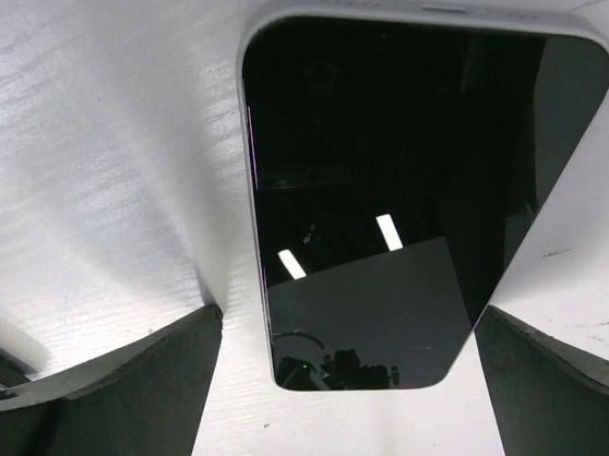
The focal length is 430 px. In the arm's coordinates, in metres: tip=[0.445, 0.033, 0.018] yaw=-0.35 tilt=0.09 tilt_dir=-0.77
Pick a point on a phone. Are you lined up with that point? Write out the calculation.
Phone: pixel (371, 202)
Where the gripper would land: (346, 311)
Gap right in the image ~ 0.006 m
Gap up in the image ~ 0.056 m
Image right, in the arm's axes = (cos(yaw), sin(yaw)) = (cos(-0.35), sin(-0.35)) = (0.939, -0.343)
Image up, in the arm's axes = (-sin(yaw), cos(yaw)) = (0.343, 0.939)
Move = gap right * image right + gap up * image up = 0.006 * (0.939, -0.343) + 0.056 * (0.343, 0.939) = (0.025, 0.051) m
Target = tip + move = (0.445, 0.033) + (0.025, 0.051) = (0.470, 0.084) m
Length of the move = sqrt(0.025**2 + 0.051**2) = 0.057 m
Lined up (within 0.02 m)? 0.057 >= 0.02, so no
